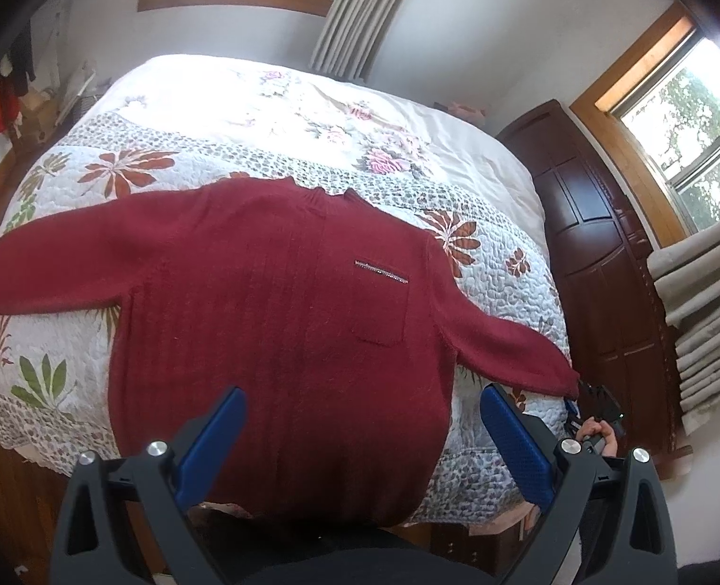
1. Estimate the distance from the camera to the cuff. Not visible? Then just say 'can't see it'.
I'd say 50.5 centimeters.
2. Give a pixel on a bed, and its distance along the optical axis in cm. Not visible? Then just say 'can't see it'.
<505, 203>, 93.8 centimeters
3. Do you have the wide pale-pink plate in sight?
no
